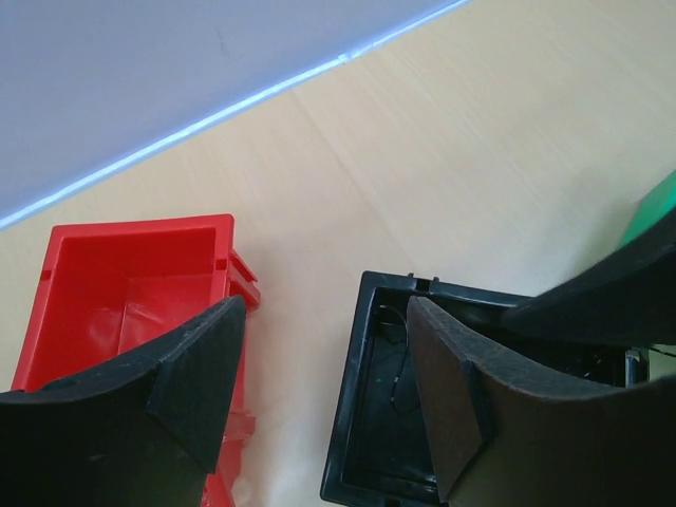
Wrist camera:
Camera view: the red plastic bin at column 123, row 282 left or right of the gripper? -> left
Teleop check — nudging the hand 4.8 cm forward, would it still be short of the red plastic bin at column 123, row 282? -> yes
